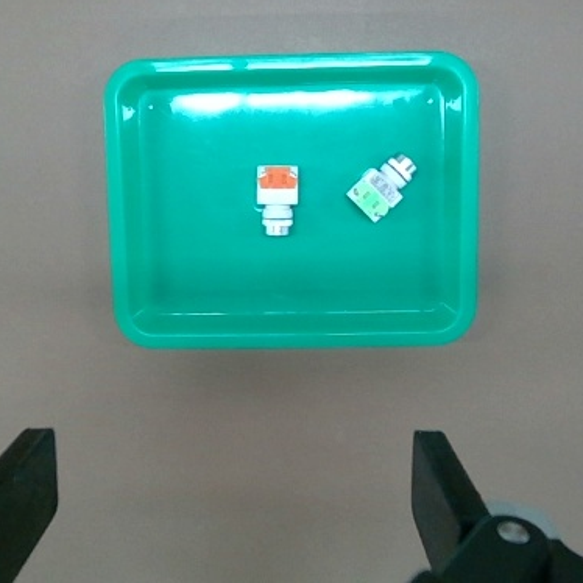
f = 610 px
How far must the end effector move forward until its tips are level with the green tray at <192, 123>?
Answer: 0.414 metres
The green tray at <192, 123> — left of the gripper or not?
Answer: Yes
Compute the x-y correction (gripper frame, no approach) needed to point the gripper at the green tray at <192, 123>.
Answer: Left: 0.067 metres and up: 0.113 metres
